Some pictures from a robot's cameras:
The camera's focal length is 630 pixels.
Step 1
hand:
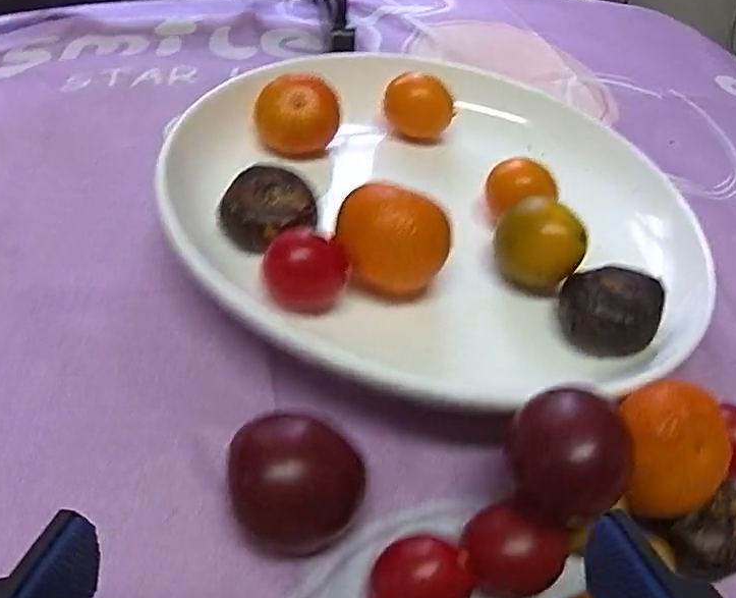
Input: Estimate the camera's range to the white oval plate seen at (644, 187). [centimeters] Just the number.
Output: 31
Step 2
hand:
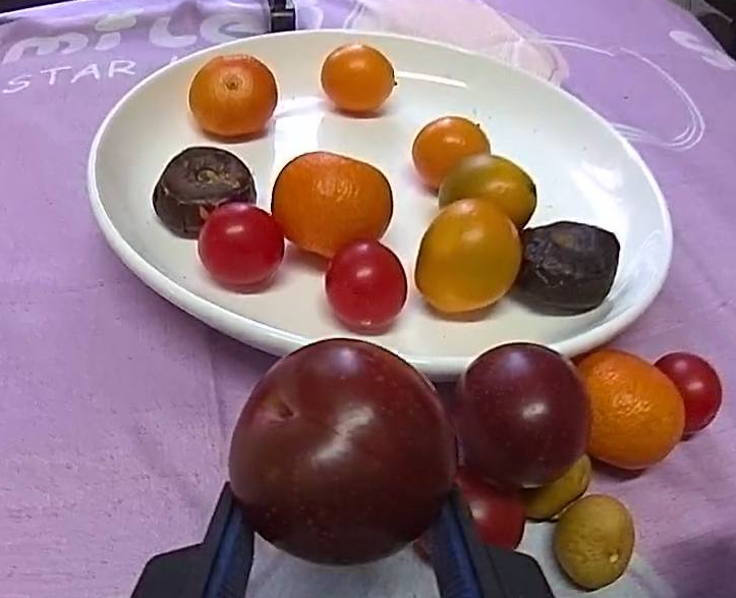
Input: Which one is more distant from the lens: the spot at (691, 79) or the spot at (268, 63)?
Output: spot at (691, 79)
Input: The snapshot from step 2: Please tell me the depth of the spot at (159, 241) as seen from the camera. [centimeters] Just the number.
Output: 24
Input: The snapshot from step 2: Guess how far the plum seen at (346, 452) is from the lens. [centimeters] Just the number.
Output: 10
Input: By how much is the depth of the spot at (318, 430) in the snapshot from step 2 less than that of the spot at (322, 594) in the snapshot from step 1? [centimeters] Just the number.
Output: 7
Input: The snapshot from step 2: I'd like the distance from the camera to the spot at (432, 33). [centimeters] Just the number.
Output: 42
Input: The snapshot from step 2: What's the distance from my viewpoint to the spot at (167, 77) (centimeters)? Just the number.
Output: 29
